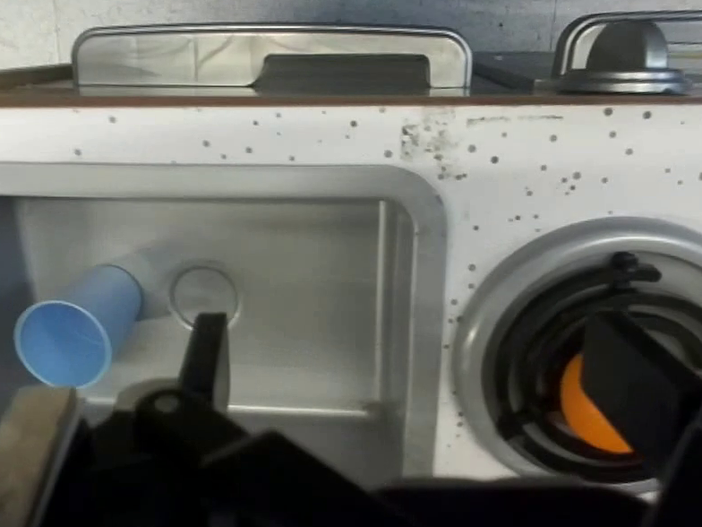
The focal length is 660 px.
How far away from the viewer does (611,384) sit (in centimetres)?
15.3

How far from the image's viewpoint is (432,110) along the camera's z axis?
265mm

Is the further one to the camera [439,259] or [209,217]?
[209,217]

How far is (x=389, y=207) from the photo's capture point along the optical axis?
339 millimetres

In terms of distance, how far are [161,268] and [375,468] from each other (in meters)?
0.161

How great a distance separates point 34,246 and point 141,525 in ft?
0.985

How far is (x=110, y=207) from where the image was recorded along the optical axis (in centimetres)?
36.0

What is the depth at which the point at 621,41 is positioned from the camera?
305 millimetres

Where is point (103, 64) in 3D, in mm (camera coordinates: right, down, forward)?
(-144, -116, 371)

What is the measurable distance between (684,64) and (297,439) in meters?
0.284

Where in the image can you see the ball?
(586,417)

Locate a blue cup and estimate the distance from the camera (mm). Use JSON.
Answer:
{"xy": [80, 324], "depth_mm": 328}

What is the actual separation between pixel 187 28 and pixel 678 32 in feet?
0.854

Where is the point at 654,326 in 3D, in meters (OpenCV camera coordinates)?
(0.122, 0.025, 0.276)

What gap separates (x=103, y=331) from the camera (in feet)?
1.024

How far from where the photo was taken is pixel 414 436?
12.42 inches

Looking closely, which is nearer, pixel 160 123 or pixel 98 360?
pixel 160 123

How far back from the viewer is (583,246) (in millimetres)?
275

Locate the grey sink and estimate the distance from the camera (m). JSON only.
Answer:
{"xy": [172, 175], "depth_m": 0.274}

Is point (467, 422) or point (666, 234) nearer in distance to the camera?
point (666, 234)
